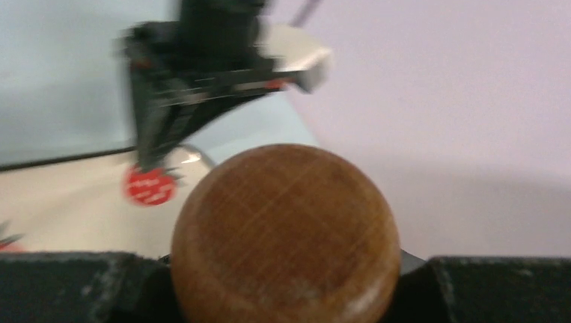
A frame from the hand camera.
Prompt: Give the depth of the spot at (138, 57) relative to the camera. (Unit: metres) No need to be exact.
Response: 0.20 metres.

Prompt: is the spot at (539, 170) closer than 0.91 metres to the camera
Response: Yes.

